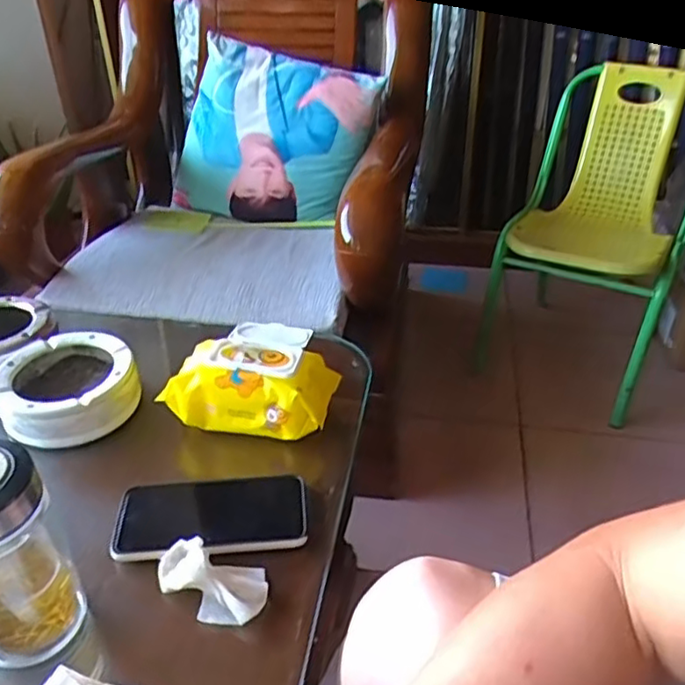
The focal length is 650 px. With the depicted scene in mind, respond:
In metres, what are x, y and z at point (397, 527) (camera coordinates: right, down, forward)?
(0.099, 0.334, 1.168)

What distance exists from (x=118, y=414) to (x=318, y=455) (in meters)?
0.216

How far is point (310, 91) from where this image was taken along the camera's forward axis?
1330 mm

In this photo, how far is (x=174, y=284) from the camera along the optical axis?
1126 mm

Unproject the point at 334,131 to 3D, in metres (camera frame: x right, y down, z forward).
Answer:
(-0.017, -0.431, 1.317)

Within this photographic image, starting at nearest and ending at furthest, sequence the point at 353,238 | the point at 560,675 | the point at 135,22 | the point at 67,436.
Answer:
the point at 560,675, the point at 67,436, the point at 353,238, the point at 135,22

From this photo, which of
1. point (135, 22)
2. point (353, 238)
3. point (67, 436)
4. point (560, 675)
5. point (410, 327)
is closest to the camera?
point (560, 675)

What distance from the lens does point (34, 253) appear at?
1096 mm

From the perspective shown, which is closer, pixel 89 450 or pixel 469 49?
pixel 89 450

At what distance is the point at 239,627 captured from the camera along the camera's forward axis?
497 millimetres

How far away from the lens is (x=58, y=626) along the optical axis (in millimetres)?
479

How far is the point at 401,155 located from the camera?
1.264 metres

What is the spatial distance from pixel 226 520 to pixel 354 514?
62.8 cm

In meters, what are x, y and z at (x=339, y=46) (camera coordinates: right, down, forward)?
(-0.007, -0.679, 1.479)

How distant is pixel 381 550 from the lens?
1.160 metres

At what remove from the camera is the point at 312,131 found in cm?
133.1

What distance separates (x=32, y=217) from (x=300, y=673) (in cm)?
89.4

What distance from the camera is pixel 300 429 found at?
0.647 meters

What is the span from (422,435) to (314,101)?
28.25 inches

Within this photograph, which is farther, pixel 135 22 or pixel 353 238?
pixel 135 22

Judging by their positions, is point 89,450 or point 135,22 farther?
point 135,22

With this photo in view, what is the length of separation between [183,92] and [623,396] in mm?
1472

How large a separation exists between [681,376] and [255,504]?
1.138 meters
